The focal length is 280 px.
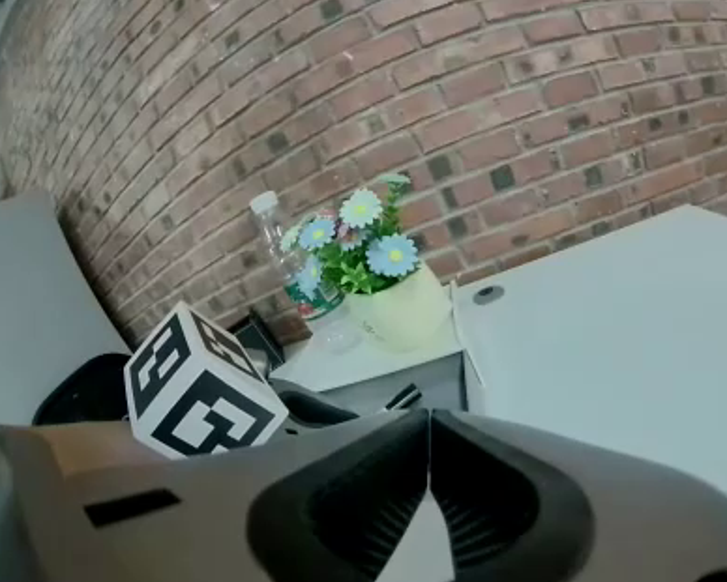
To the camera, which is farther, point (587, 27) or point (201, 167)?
point (201, 167)

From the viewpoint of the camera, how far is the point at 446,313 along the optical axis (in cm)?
31.7

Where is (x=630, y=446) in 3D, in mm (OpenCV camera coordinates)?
(207, 135, 150)

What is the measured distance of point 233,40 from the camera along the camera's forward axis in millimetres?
438

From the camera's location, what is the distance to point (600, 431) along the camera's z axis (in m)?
0.178

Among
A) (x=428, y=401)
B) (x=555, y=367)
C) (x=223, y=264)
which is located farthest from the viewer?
(x=223, y=264)

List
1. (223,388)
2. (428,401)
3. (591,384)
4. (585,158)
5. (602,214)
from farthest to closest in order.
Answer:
(602,214)
(585,158)
(428,401)
(591,384)
(223,388)

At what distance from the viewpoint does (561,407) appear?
0.730 ft

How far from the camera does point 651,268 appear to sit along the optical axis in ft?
0.902

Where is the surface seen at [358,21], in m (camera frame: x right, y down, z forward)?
(-0.036, -0.465, 0.381)

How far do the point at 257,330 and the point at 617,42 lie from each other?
91.7 cm

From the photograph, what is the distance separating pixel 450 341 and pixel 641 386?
0.202 meters

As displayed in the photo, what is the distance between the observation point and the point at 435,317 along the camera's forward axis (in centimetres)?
30.8

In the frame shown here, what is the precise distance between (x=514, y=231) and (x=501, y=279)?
4.00 inches

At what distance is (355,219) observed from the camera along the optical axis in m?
0.242

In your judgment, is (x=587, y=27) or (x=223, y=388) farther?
(x=587, y=27)

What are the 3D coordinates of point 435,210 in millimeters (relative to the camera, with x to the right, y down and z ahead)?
(132, -152, 505)

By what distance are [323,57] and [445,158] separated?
29.1cm

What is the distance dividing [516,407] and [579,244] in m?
0.404

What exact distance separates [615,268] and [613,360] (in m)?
0.196

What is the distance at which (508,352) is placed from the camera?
0.325 metres

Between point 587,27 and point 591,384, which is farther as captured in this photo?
point 587,27

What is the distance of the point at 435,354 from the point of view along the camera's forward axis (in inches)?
11.49
